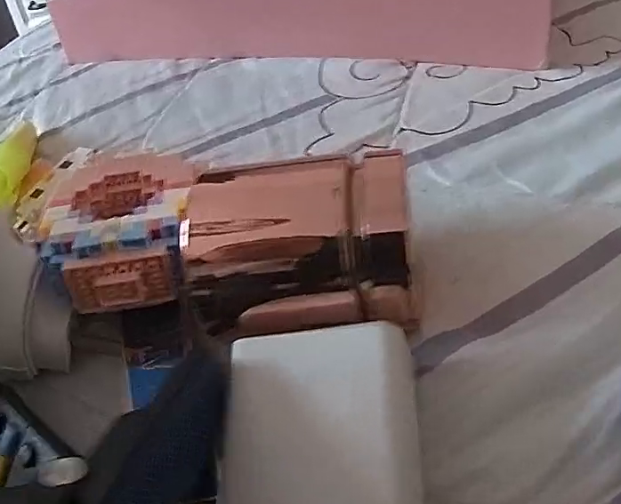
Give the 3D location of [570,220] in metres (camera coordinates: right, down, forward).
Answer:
(0.075, -0.009, 0.147)

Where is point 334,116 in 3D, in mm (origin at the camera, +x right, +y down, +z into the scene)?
(8, -53, 210)

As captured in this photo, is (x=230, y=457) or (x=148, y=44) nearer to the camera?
(x=230, y=457)

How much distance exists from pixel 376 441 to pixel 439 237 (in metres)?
0.073

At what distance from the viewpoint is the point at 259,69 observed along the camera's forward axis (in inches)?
9.78

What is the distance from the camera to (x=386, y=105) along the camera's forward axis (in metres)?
0.208

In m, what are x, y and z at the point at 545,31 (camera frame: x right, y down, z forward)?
(0.093, -0.090, 0.196)

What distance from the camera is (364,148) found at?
192mm

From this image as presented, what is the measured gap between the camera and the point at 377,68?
0.755 ft

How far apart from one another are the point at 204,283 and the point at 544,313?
83 millimetres

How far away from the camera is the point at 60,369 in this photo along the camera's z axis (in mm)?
146

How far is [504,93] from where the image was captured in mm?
200

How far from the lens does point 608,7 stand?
24.0cm

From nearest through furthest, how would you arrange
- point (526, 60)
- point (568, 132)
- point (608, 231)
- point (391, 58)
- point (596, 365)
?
point (596, 365) < point (608, 231) < point (568, 132) < point (526, 60) < point (391, 58)

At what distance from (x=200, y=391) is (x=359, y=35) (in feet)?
0.595

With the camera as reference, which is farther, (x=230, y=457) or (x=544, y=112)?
(x=544, y=112)

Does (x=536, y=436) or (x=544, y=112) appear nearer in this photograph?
(x=536, y=436)

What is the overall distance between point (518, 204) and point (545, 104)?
0.059 m

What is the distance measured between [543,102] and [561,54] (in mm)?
44

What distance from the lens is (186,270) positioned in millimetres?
123

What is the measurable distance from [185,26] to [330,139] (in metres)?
0.118

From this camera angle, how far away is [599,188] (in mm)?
154

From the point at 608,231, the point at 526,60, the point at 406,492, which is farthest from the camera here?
the point at 526,60
